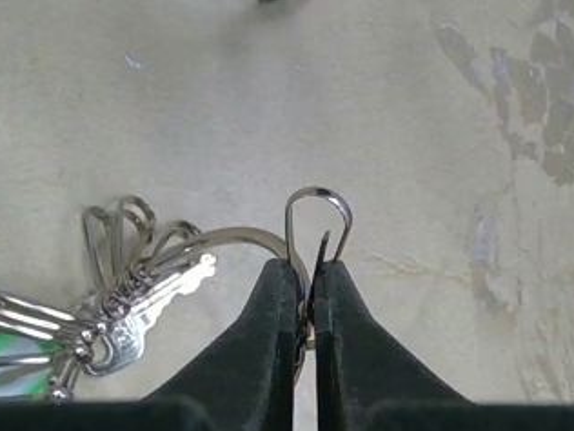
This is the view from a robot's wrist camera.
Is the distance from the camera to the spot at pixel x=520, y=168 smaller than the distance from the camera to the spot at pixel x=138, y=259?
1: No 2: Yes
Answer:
1: No
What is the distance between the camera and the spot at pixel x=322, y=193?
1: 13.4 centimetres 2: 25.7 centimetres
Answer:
2: 25.7 centimetres
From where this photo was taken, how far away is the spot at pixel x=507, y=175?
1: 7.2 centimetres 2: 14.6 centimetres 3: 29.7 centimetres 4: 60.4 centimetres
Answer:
3: 29.7 centimetres
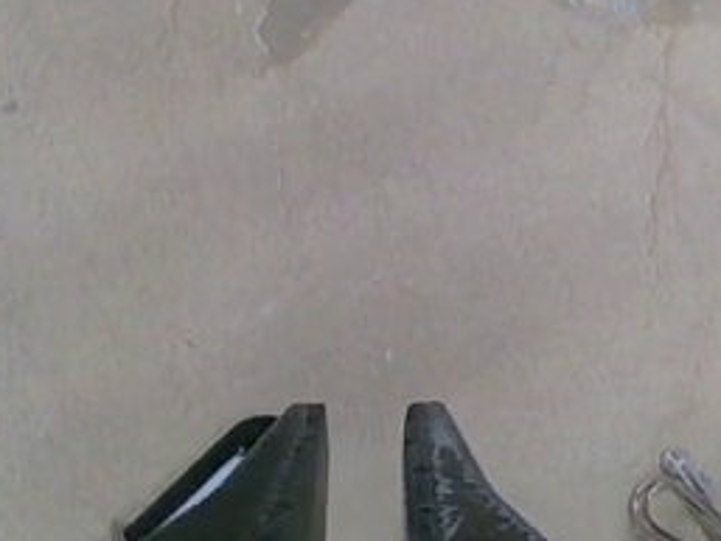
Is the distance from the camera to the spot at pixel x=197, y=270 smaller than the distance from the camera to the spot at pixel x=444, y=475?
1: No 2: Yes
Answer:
1: No
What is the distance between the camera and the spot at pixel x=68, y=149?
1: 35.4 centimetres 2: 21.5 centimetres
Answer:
2: 21.5 centimetres
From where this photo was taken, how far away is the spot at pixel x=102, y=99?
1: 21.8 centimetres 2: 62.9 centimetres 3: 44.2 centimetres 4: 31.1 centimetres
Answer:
1: 21.8 centimetres
